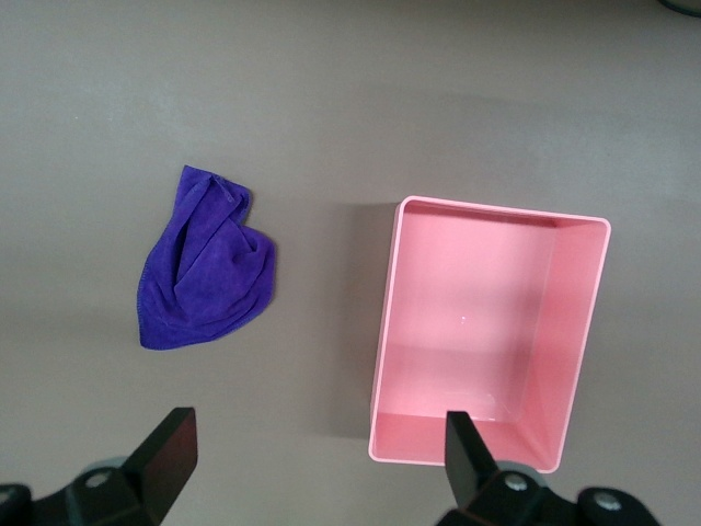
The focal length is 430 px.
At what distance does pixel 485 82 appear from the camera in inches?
21.13

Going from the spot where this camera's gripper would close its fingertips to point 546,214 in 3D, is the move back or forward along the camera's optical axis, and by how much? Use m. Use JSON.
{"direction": "forward", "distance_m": 0.317}

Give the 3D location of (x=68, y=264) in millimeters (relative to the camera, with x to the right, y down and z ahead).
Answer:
(-379, 0, 559)

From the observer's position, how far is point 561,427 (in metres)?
0.52

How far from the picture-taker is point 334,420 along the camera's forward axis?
0.61 metres

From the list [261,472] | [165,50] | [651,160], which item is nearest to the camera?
[165,50]

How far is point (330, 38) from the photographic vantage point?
0.52 meters

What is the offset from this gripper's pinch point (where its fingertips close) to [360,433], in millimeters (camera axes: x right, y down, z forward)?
(22, 186, 452)

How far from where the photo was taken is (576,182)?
56.3 centimetres

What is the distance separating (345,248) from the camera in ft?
1.86

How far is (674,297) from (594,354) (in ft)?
0.45

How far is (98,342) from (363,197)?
16.31 inches

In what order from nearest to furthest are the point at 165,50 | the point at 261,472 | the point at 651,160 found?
the point at 165,50 → the point at 651,160 → the point at 261,472

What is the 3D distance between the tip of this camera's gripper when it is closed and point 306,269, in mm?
415

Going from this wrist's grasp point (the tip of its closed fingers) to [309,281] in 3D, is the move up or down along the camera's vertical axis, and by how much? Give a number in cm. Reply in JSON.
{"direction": "up", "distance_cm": 3.8}

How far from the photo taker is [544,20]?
526 mm

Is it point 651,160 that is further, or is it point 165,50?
point 651,160

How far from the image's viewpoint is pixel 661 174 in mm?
565

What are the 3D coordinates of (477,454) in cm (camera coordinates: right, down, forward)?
(3.5, 5.3, 11.8)

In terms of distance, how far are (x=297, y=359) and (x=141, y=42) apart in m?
0.45

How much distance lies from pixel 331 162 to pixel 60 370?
0.47 meters

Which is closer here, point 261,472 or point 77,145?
point 77,145

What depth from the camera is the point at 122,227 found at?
0.55m

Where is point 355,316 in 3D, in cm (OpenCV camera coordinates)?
(0.3, 7.1, 58.5)

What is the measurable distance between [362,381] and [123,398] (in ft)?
1.11

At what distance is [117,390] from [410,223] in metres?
0.47
